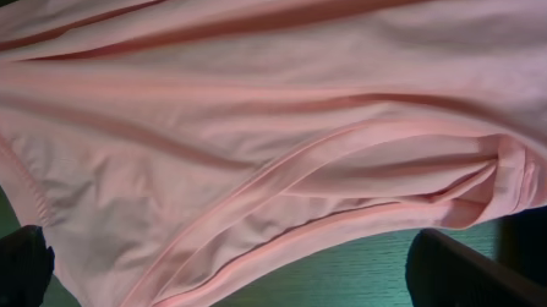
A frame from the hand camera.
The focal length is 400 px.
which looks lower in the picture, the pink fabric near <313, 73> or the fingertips the fingertips
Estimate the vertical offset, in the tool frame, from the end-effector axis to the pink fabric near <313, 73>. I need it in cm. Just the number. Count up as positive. -3.0
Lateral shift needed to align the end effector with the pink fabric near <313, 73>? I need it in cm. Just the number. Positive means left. -6.1
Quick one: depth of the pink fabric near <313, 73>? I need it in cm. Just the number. 29.0
